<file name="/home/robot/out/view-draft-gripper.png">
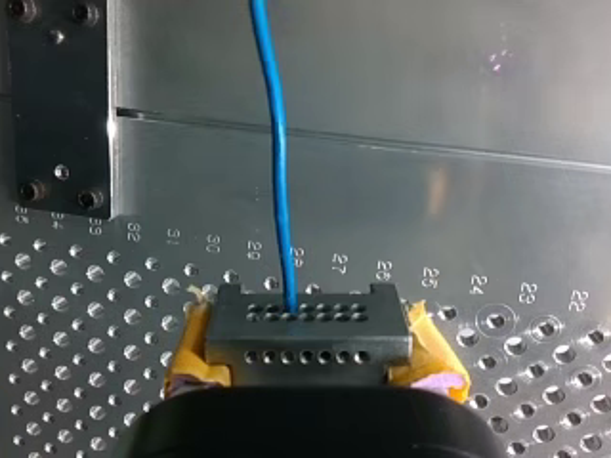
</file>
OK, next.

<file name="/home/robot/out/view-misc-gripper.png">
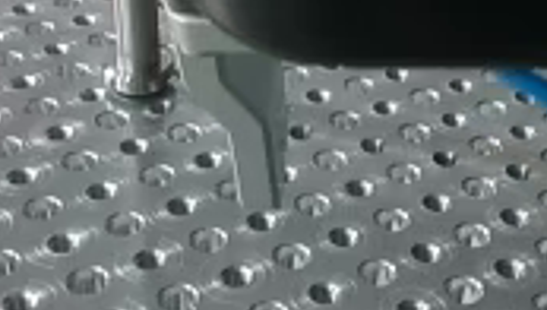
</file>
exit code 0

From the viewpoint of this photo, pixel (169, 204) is 0.237 m away.
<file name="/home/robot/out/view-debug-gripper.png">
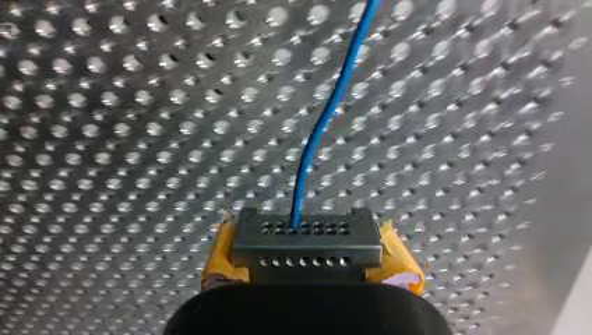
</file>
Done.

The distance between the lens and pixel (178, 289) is 0.340 m.
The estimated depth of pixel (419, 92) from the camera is 0.222 m.
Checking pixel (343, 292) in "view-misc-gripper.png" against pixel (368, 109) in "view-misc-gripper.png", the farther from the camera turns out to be pixel (368, 109) in "view-misc-gripper.png".
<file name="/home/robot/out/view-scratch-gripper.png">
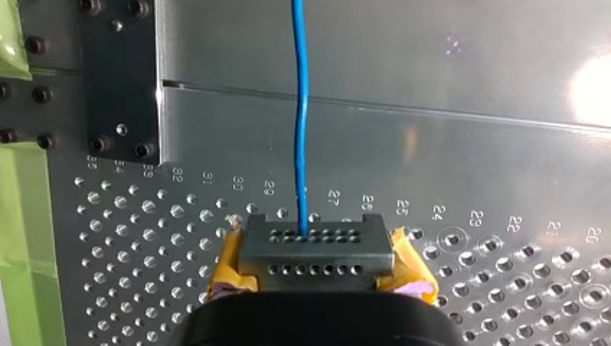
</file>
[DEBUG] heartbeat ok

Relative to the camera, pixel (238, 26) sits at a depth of 0.238 m.
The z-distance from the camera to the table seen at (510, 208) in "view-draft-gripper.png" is 0.236 m.
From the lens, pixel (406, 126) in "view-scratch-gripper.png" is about 0.235 m away.
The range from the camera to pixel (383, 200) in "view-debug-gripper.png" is 0.268 m.
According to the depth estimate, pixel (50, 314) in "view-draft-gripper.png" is 0.296 m from the camera.
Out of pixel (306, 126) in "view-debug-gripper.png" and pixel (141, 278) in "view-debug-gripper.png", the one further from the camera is pixel (141, 278) in "view-debug-gripper.png".
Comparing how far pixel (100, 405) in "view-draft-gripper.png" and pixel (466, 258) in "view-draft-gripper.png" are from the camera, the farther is pixel (100, 405) in "view-draft-gripper.png".
